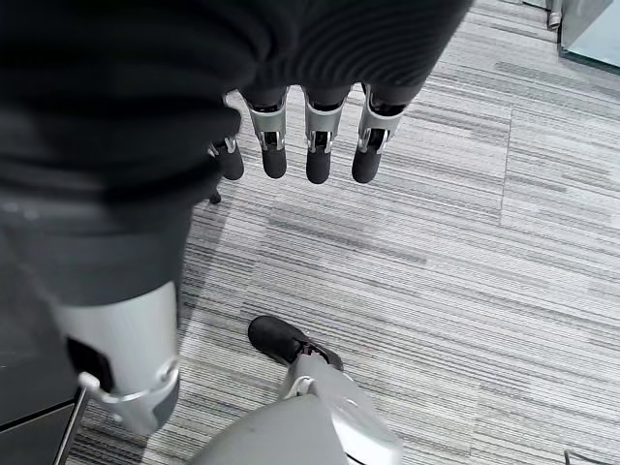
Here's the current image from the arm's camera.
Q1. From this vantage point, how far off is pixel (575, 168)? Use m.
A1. 0.625 meters

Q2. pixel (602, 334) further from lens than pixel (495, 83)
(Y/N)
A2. N

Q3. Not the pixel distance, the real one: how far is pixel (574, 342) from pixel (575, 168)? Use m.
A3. 0.351 meters

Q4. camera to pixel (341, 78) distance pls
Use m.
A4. 0.079 meters

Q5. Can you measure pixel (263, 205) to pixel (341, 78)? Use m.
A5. 0.544 meters

